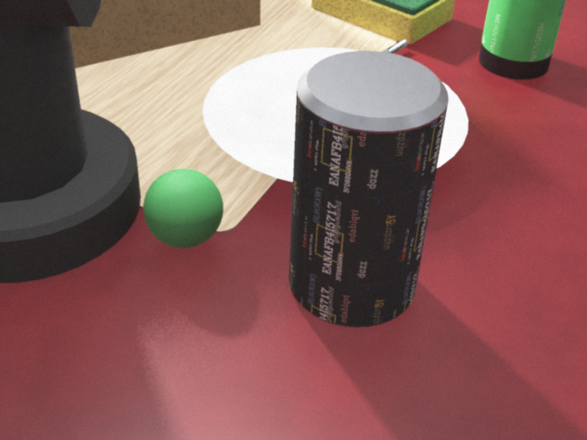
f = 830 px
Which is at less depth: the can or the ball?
can
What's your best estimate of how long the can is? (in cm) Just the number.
13.2
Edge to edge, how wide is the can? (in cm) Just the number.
6.4
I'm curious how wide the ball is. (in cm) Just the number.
4.2
